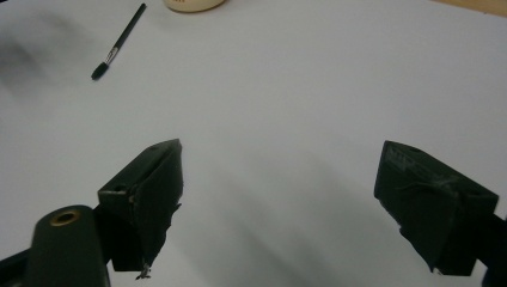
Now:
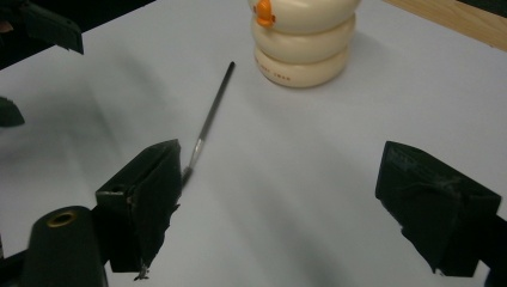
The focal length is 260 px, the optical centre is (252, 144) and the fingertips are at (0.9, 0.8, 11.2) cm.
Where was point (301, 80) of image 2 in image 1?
[196, 1]
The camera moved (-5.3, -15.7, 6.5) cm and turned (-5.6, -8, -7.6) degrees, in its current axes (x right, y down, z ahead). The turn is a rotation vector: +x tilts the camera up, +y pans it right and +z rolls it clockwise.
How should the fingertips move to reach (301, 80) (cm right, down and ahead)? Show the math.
Same point in image 1: (196, 1)
Lens distortion: small
Corrected for the turn = (196, 1) rotated by (5.6, 8, 7.6) degrees = (253, -36)
Parallax in y = -36 - 80 = -116 px
Pixels from centre = -36 - 144 = -180 px
Depth = (focal length * move down - pixels from centre * move ahead) / parallax = (260 * (-15.7) - (-180) * 6.5) / (-116) = (-4082 - (-1170)) / (-116) = -2912 / (-116) = 25.1 cm
Right of the camera = (x - centre x) * depth / focal length = (301 - 252) * 25.1 / 260 = 4.7 cm
Down from the camera = (y - centre y) * depth / focal length = (80 - 144) * 25.1 / 260 = -6.2 cm
Offset = (right, down, depth) - fingertips = (4.7, -6.2, 25.1) - (0.9, 0.8, 11.2) = (3.8, -7.0, 13.9) cm
Would closing now pinch that exact spot? no
